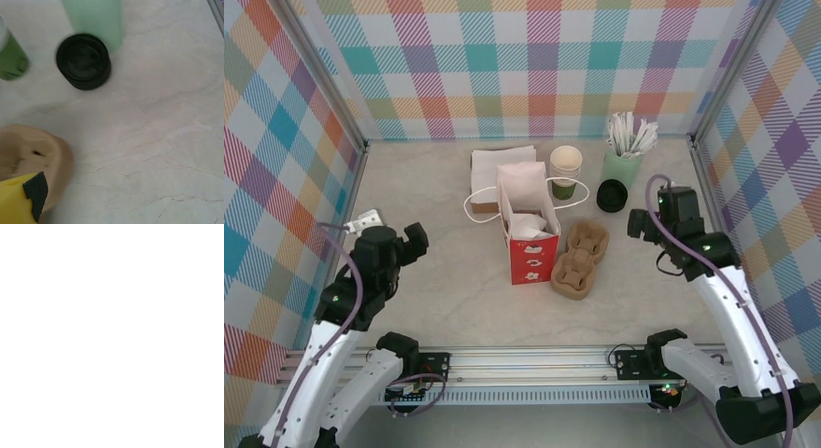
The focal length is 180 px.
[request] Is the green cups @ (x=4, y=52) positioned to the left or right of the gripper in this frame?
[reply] left
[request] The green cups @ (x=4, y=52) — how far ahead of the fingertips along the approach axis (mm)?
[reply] approx. 229 millimeters
